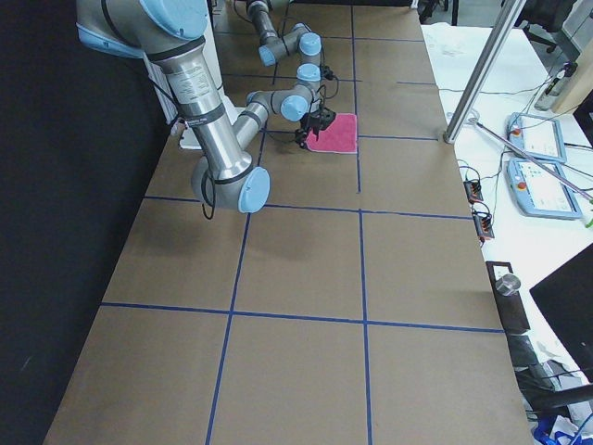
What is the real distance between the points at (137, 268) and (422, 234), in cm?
96.3
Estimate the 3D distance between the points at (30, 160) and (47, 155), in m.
0.07
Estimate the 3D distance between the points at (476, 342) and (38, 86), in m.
1.33
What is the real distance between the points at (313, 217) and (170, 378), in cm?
66.7
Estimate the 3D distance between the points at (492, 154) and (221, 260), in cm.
129.1
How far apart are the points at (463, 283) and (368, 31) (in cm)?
155.4
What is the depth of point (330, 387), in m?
0.91
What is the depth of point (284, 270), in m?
1.10
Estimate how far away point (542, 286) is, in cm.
96.9
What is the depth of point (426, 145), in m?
1.43
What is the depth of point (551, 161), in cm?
147.9
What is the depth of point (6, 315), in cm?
79.5
